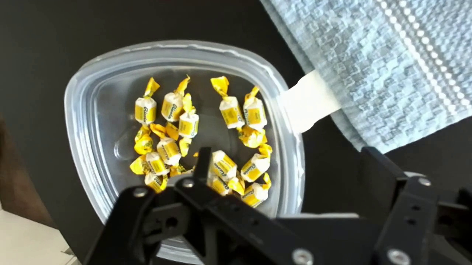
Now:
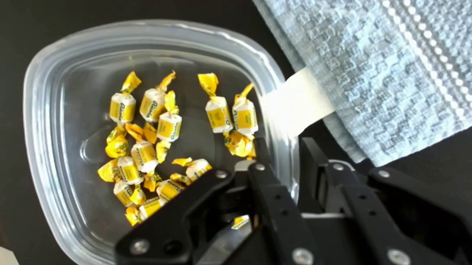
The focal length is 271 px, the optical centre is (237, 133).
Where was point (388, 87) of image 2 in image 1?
[388, 88]
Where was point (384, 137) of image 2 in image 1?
[385, 131]
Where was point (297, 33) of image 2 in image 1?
[307, 40]
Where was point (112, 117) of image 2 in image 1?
[137, 119]
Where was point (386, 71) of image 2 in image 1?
[387, 74]
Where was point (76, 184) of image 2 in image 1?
[114, 180]
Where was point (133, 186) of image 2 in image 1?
[161, 177]
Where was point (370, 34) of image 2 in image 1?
[373, 41]
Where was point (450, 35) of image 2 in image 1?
[445, 41]
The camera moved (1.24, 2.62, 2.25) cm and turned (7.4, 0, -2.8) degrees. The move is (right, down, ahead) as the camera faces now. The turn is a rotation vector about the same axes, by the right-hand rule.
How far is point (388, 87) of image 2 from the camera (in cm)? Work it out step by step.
Same point in image 1: (388, 88)
Lens distortion: small
With the camera's turn undone = (388, 88) rotated by (-7.4, 0, 2.8) degrees = (387, 131)
Parallax in y = 131 − 87 = 44 px
Pixels from centre = 131 − 133 = -2 px
Depth = (focal length × move down − pixels from centre × move ahead) / parallax = (271 × 2.62 − (-2) × 2.25) / 44 = (710.02 − (-4.5)) / 44 = 714.52 / 44 = 16.2 cm
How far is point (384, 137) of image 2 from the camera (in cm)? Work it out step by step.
Same point in image 1: (385, 131)
Lens distortion: small
With the camera's turn undone = (385, 131) rotated by (-7.4, 0, 2.8) degrees = (385, 173)
Parallax in y = 173 − 137 = 36 px
Pixels from centre = 173 − 133 = 40 px
Depth = (focal length × move down − pixels from centre × move ahead) / parallax = (271 × 2.62 − 40 × 2.25) / 36 = (710.02 − 90) / 36 = 620.02 / 36 = 17.2 cm
